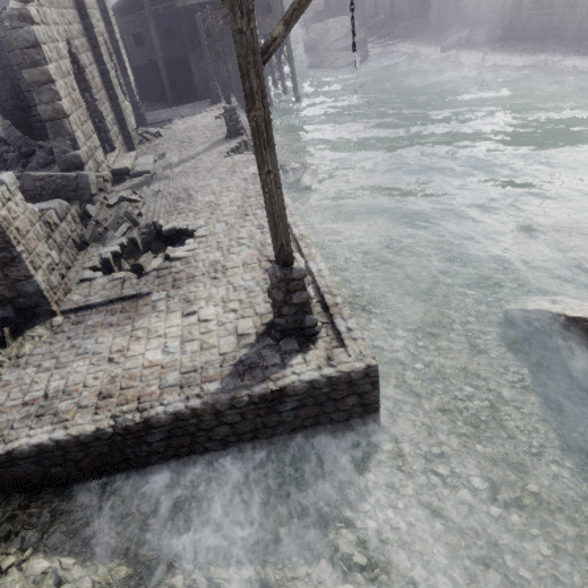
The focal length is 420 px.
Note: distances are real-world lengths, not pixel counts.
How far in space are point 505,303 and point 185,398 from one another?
7.15m

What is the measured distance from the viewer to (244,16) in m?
4.79

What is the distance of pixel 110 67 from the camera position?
1900 cm

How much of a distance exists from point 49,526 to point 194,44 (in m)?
32.6

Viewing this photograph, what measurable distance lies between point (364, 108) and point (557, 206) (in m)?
18.2

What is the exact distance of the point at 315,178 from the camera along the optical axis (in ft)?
60.6

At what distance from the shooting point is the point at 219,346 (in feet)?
23.3

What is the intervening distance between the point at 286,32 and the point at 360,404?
5016 millimetres

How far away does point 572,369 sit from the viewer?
790 cm

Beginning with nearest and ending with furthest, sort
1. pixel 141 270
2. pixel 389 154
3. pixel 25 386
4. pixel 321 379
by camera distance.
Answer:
pixel 321 379 < pixel 25 386 < pixel 141 270 < pixel 389 154

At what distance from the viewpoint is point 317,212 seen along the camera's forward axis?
1504cm

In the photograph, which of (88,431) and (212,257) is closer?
(88,431)

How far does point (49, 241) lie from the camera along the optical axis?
9.79 m

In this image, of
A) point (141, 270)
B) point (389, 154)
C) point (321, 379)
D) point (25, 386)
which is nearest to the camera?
point (321, 379)

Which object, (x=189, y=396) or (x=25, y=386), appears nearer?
(x=189, y=396)

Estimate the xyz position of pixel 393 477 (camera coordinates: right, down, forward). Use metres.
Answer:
(1.53, 2.87, 6.51)

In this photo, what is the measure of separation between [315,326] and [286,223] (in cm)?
178

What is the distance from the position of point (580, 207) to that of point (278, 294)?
11.2 meters

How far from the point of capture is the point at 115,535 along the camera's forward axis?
566cm

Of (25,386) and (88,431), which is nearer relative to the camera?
(88,431)

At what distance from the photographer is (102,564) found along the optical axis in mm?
5332

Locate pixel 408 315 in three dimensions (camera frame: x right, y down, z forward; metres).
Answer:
(2.61, 0.53, 9.96)

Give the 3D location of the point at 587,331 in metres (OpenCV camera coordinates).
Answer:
(4.99, 0.67, 7.53)
